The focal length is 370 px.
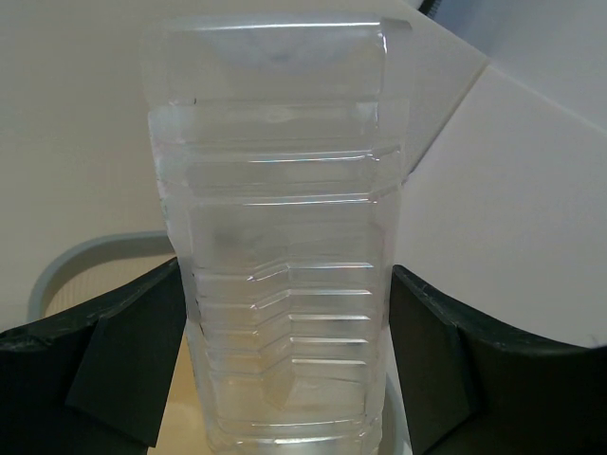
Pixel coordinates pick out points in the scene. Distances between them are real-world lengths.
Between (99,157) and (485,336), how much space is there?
0.37 m

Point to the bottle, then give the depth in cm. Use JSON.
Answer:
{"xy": [275, 237], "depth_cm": 14.2}

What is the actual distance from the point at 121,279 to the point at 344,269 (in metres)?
0.23

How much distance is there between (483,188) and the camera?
557 millimetres

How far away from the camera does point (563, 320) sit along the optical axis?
47.8 cm

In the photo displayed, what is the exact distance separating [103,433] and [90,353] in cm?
2.2

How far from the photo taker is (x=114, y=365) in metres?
0.09

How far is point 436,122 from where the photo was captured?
59.1 centimetres

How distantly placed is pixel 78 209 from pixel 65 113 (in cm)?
11.0

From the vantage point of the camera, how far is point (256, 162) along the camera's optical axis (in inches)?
5.32

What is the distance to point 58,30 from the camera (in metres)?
0.27

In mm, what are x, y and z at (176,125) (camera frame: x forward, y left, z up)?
(134, 46, 38)

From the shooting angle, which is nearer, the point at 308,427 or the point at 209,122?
the point at 209,122

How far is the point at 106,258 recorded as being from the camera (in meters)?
0.28

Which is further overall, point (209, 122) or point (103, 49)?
point (103, 49)

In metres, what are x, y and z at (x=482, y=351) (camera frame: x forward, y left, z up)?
(0.069, -0.034, -0.023)

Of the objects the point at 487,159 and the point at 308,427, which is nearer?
the point at 308,427

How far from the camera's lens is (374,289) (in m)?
0.15
